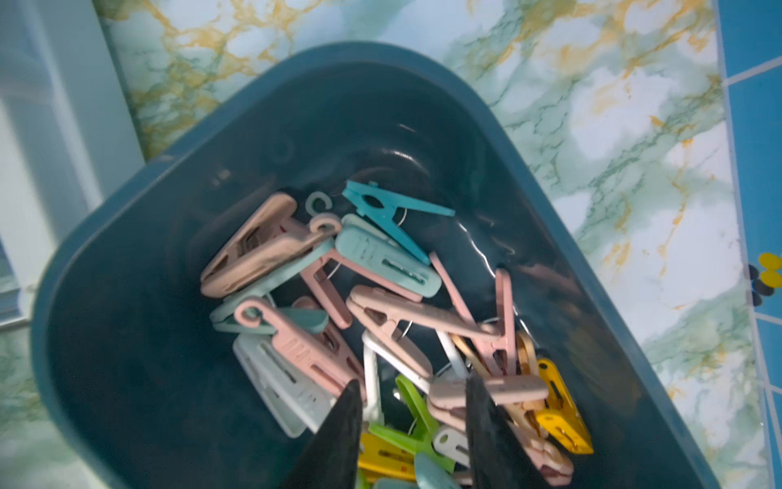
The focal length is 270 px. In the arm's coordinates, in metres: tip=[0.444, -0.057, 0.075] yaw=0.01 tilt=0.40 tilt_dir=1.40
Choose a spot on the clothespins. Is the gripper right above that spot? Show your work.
Clothespins: at (393, 313)
Going straight down, the gripper lands at: (401, 339)
Error right in the image ≈ -0.004 m
Error up in the image ≈ 0.014 m
Image right, in the arm's axes = (cos(yaw), sin(yaw)) = (cos(0.01), sin(0.01)) = (1.000, 0.010)
Image up, in the arm's axes = (-sin(yaw), cos(yaw)) = (-0.010, 1.000)
Move = error right * image right + error up * image up = -0.004 * (1.000, 0.010) + 0.014 * (-0.010, 1.000) = (-0.004, 0.014) m
Target = tip + move = (0.444, -0.057) + (-0.004, 0.014) = (0.440, -0.043) m
Length of the move = sqrt((-0.004)^2 + 0.014^2) = 0.015 m
Lined up (within 0.02 m)? 0.015 < 0.02, so yes
